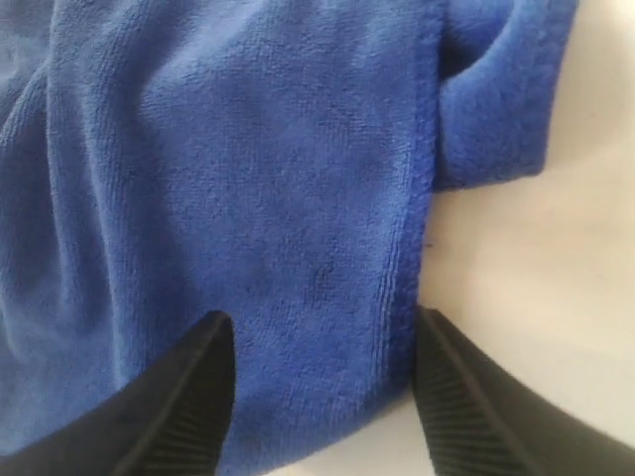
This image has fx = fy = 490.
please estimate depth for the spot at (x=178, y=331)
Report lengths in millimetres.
136 millimetres.

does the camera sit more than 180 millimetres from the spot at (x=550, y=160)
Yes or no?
No.

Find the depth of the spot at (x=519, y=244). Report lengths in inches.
4.8 inches.

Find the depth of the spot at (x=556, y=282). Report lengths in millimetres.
117 millimetres.

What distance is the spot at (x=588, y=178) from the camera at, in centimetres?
11.8 centimetres.

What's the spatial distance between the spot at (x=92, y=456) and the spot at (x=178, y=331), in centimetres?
7.4 centimetres.

